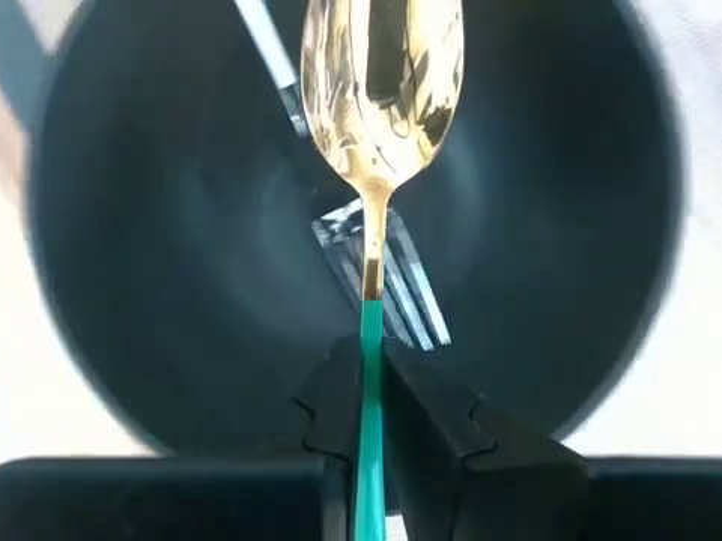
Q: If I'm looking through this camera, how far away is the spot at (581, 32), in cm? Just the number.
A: 12.0
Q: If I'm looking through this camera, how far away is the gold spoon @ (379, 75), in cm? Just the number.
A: 9.4
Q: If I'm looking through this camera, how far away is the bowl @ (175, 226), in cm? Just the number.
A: 15.1
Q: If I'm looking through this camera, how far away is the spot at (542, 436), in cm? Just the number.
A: 6.7
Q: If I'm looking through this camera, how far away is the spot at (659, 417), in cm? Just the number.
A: 18.2
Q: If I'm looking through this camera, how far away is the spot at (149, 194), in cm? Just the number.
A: 14.2
